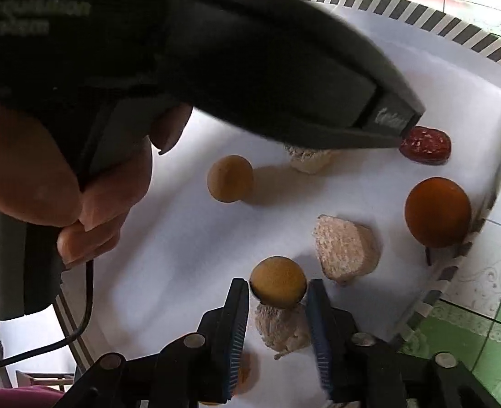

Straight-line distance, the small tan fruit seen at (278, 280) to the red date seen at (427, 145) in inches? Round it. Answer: 4
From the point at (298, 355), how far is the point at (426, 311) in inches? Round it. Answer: 3
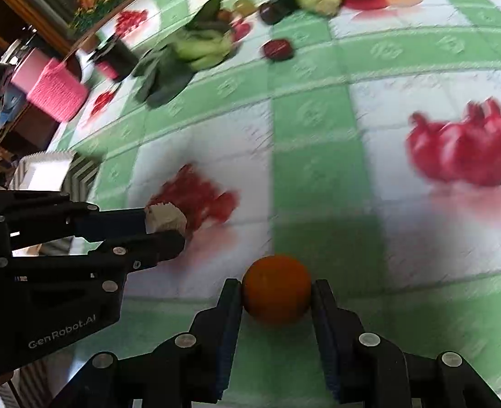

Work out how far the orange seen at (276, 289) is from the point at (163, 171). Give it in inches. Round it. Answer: 6
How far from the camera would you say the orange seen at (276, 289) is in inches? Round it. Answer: 4
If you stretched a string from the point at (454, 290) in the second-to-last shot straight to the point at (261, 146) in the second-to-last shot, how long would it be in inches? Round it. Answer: 6
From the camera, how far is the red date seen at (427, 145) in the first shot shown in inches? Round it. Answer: 5
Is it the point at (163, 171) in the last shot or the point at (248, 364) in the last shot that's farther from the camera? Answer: point at (163, 171) in the last shot
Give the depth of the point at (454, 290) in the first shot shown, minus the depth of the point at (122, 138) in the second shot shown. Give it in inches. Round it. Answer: -7
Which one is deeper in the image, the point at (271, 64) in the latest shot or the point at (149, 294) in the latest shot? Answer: point at (271, 64) in the latest shot
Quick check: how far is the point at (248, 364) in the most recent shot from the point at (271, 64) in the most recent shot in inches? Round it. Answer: 9
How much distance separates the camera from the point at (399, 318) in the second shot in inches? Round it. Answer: 4
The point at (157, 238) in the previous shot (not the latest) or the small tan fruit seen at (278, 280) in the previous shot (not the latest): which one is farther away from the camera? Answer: point at (157, 238) in the previous shot (not the latest)
